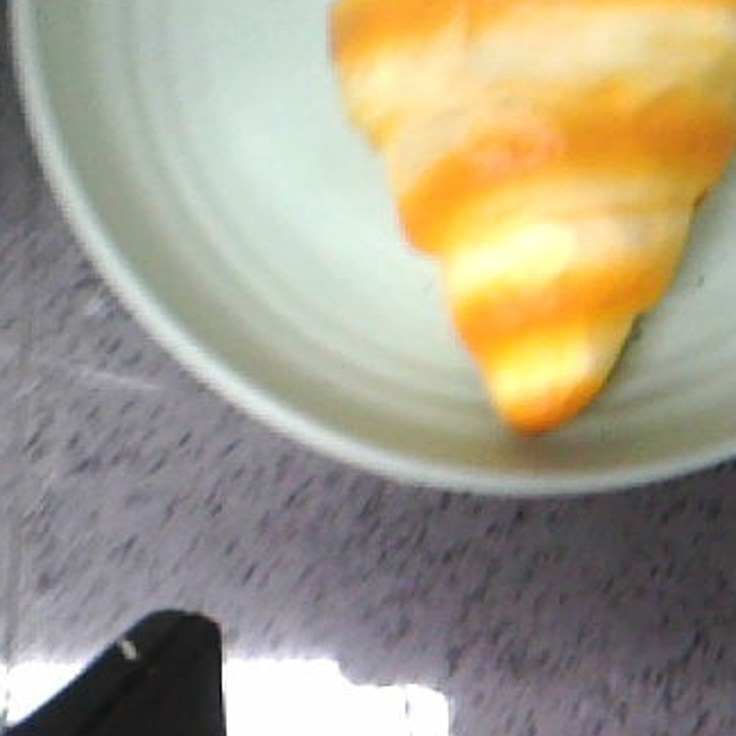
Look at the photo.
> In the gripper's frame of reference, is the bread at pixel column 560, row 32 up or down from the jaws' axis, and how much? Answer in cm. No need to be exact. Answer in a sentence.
The gripper's vertical error to the bread at pixel column 560, row 32, expressed in its own frame, is 6 cm up.
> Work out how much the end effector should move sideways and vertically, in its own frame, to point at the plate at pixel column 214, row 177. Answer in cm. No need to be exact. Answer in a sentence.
To center the plate at pixel column 214, row 177 on the tool axis, the gripper moves 7 cm to the left and 3 cm up.
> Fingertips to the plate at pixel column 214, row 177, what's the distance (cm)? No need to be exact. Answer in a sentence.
The plate at pixel column 214, row 177 sits 15 cm from the gripper's fingertips.
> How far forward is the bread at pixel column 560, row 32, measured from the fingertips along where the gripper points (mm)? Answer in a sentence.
Along the tool axis, the bread at pixel column 560, row 32 sits beyond the tool tip by 97 mm.
